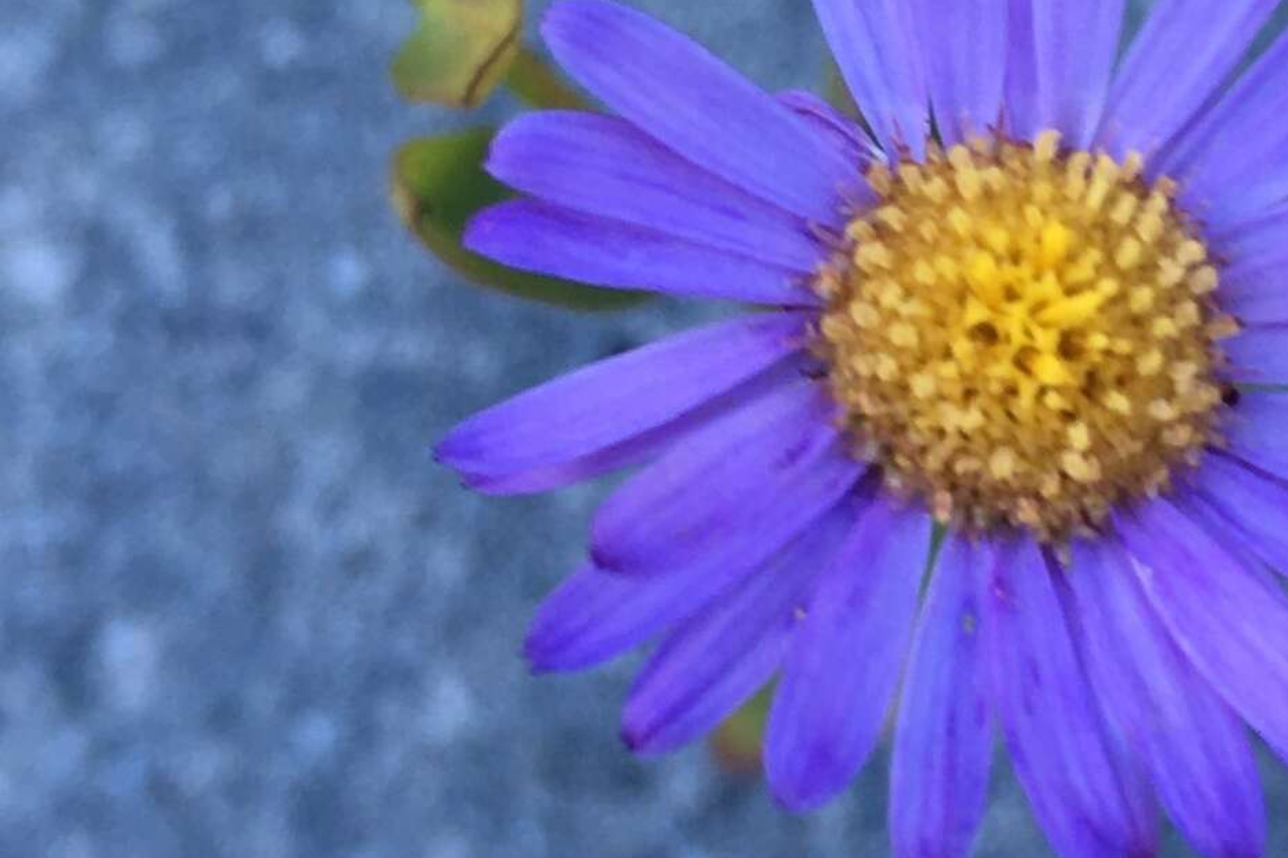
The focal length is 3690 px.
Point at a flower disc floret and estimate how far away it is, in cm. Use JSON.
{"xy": [1023, 336], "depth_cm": 11.8}
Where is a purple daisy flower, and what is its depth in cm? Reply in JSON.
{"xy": [1034, 338], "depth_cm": 11.8}
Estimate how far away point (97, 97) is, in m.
0.152
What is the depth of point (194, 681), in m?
0.146
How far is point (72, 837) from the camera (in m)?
0.144
